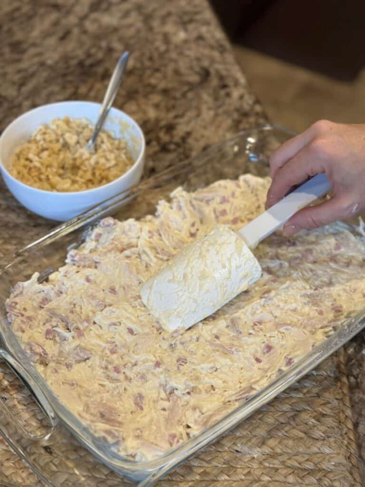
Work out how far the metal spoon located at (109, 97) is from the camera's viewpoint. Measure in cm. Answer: Roughly 90.0 centimeters from the viewpoint.
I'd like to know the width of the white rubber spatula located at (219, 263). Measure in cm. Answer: That'd be about 5.7 centimeters.
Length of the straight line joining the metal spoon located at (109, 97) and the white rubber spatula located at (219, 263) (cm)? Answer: approx 26.8 centimeters
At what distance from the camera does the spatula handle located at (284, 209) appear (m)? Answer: The spatula handle located at (284, 209) sits about 0.763 meters away.
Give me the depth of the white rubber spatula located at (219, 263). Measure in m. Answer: Estimated at 0.725 meters.
